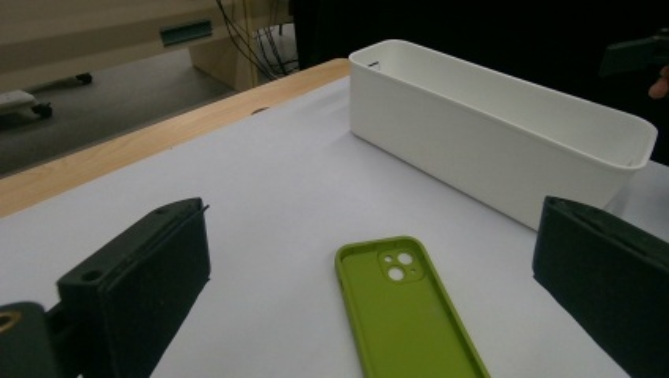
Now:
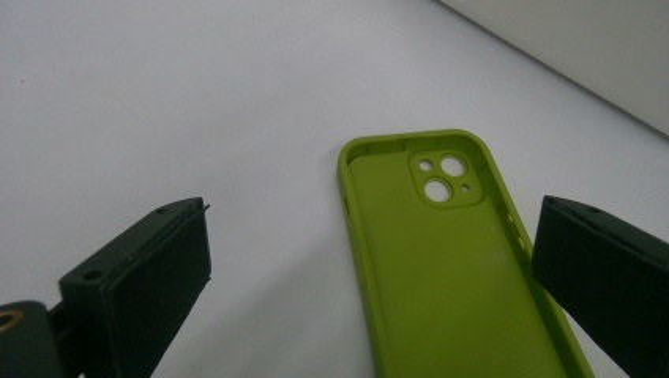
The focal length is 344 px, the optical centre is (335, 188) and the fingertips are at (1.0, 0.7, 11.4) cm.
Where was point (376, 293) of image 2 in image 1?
[362, 336]
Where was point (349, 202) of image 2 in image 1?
[343, 282]
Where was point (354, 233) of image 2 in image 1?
[346, 300]
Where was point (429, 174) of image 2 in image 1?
[391, 263]
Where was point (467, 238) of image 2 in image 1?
[415, 300]
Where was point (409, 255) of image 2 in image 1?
[380, 312]
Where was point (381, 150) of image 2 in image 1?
[360, 251]
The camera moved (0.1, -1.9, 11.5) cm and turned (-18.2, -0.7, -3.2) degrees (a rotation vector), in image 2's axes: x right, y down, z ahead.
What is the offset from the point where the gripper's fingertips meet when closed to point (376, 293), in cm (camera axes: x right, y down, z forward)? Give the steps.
Match in image 1: (362, 336)
Lens distortion: small
Without the rotation = (362, 336) rotated by (18.2, 0.7, 3.2) degrees = (359, 220)
Shift in y = 220 - 293 = -73 px
Pixels from centre = 220 - 188 = 32 px
Depth = (focal length * move down - pixels from centre * move ahead) / shift = (344 * (-1.9) - 32 * 11.5) / (-73) = (-653.6 - 368) / (-73) = -1021.6 / (-73) = 14.0 cm
Right of the camera = (x - centre x) * depth / focal length = (376 - 335) * 14.0 / 344 = 1.7 cm
Down from the camera = (y - centre y) * depth / focal length = (293 - 188) * 14.0 / 344 = 4.3 cm
Offset = (right, down, depth) - fingertips = (1.7, 4.3, 14.0) - (1.0, 0.7, 11.4) = (0.7, 3.6, 2.6) cm
Between the fingers? no
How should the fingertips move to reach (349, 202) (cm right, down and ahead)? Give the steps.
Match in image 1: (343, 282)
Lens distortion: small
Without the rotation = (343, 282) rotated by (18.2, 0.7, 3.2) degrees = (345, 171)
Shift in y = 171 - 202 = -31 px
Pixels from centre = 171 - 188 = -17 px
Depth = (focal length * move down - pixels from centre * move ahead) / shift = (344 * (-1.9) - (-17) * 11.5) / (-31) = (-653.6 - (-195.5)) / (-31) = -458.1 / (-31) = 14.8 cm
Right of the camera = (x - centre x) * depth / focal length = (349 - 335) * 14.8 / 344 = 0.6 cm
Down from the camera = (y - centre y) * depth / focal length = (202 - 188) * 14.8 / 344 = 0.6 cm
Offset = (right, down, depth) - fingertips = (0.6, 0.6, 14.8) - (1.0, 0.7, 11.4) = (-0.4, -0.1, 3.4) cm
Between the fingers? no
